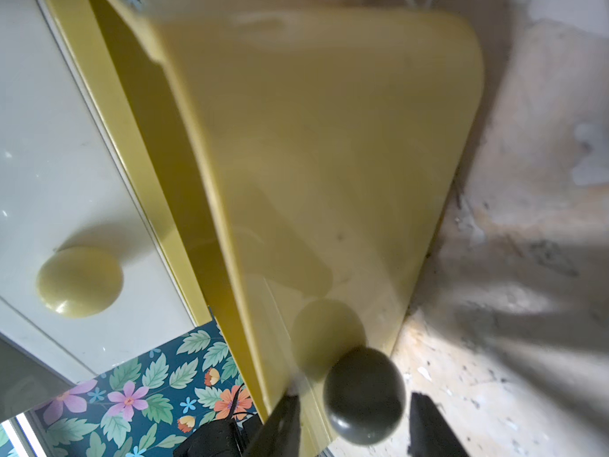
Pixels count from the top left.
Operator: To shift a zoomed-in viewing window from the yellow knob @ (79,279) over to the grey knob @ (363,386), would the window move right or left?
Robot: Right
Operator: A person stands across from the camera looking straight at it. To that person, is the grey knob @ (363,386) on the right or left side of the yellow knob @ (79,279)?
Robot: Left
